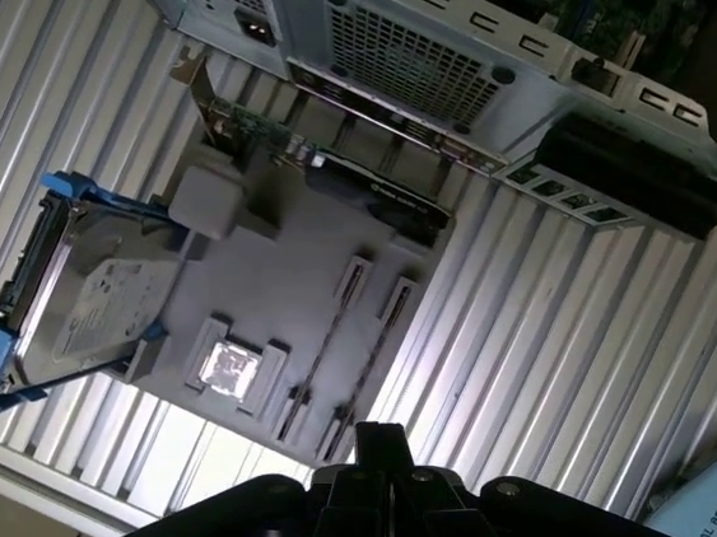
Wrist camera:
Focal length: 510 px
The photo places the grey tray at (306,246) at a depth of 368 mm.
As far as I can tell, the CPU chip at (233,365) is 357 mm from the camera.
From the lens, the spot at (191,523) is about 91 mm away.
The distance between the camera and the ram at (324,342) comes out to 369 mm.
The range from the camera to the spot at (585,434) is 380 mm.
